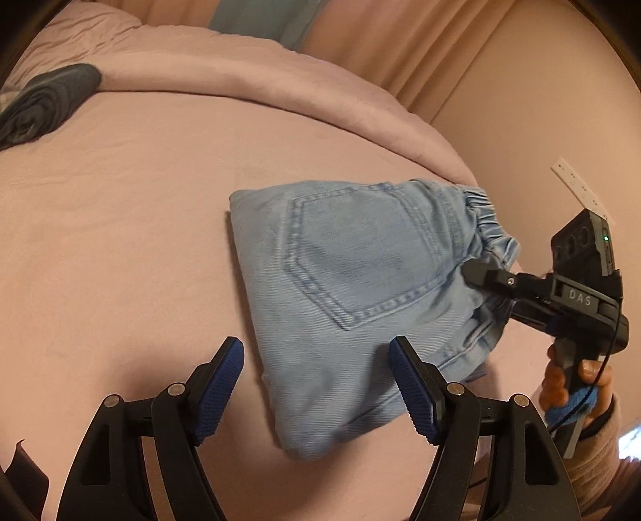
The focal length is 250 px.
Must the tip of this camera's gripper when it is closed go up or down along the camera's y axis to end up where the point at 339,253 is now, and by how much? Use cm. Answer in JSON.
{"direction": "up", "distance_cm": 4.6}

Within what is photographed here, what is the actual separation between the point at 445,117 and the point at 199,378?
1.623m

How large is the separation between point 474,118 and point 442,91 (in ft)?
0.884

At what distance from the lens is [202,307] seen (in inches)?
5.68

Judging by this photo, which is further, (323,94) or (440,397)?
(323,94)

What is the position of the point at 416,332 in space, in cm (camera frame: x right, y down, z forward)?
(6.1, 3.9, 14.3)

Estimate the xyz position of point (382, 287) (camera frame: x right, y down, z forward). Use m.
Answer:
(0.039, 0.010, 0.149)

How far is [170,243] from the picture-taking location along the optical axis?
154 millimetres

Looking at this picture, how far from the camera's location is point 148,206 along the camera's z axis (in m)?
0.158

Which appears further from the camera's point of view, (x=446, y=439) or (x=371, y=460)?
(x=371, y=460)

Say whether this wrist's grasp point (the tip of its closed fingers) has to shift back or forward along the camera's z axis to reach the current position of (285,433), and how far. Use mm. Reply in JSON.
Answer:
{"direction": "back", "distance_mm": 24}

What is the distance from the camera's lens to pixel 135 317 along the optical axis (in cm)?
11.6

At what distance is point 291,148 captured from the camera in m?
0.311

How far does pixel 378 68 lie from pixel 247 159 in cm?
117.9

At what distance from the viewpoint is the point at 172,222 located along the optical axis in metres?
0.163

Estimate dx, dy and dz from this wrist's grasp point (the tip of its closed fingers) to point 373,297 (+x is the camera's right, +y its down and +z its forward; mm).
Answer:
(33, -19, 14)

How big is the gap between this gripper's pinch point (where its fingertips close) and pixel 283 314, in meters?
0.023

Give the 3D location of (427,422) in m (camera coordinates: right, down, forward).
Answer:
(0.036, 0.050, 0.064)

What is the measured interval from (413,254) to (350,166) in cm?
24.7

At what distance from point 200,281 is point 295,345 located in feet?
0.263

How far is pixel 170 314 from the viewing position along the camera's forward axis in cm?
13.0

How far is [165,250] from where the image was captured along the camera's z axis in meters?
0.149

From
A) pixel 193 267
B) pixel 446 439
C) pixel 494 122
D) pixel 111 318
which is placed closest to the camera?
pixel 446 439

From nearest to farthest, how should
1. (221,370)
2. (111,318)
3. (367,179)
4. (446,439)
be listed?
(446,439) < (221,370) < (111,318) < (367,179)

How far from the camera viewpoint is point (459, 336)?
157 millimetres

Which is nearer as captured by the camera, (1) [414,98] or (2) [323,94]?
(2) [323,94]

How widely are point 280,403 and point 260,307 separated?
5.4 centimetres
